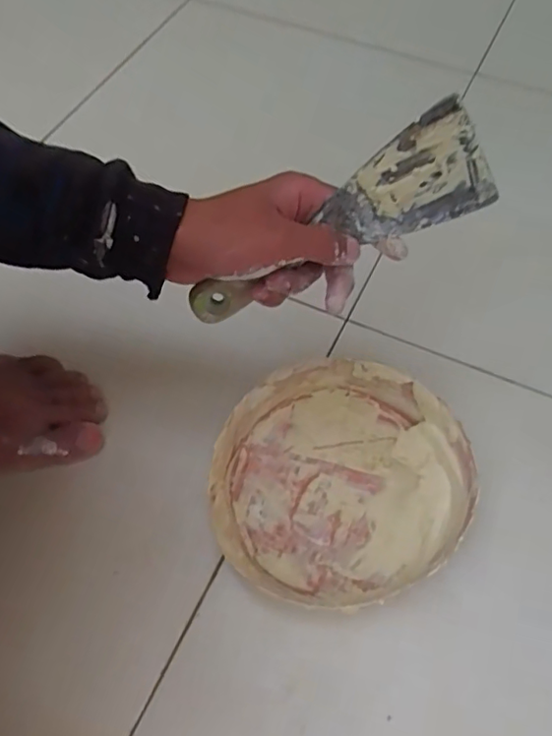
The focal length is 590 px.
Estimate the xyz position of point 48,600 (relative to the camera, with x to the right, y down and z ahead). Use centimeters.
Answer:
(-15.1, 15.5, 40.6)

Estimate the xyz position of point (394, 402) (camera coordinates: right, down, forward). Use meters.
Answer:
(0.096, 0.028, 0.478)

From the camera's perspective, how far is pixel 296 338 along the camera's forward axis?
0.521 m

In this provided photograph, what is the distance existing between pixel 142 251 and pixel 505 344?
35.4 centimetres

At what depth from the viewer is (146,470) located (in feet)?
1.545

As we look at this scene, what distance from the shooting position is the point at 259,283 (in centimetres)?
36.8

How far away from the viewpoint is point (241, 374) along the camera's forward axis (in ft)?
1.686

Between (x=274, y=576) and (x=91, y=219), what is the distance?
0.266m

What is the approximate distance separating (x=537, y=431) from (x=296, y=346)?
211 millimetres

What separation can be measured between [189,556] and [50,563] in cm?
9.4

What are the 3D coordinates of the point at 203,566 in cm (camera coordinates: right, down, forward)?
(-5.2, 14.2, 43.2)

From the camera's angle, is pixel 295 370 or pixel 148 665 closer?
pixel 148 665

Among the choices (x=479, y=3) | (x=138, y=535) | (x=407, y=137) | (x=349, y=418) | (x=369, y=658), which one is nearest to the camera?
(x=407, y=137)

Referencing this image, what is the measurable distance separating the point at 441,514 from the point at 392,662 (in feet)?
0.338

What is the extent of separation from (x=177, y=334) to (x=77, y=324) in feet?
0.289

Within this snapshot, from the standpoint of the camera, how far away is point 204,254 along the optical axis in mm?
341

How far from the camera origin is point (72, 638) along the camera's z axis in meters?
0.401

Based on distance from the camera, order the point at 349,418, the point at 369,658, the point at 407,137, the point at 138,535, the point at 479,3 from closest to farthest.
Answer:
the point at 407,137 < the point at 369,658 < the point at 138,535 < the point at 349,418 < the point at 479,3

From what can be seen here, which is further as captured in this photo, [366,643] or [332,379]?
[332,379]

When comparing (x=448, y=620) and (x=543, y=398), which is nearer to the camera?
(x=448, y=620)

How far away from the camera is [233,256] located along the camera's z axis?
1.118 feet

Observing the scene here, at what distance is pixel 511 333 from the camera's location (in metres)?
0.547

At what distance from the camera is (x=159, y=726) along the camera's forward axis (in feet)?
1.269
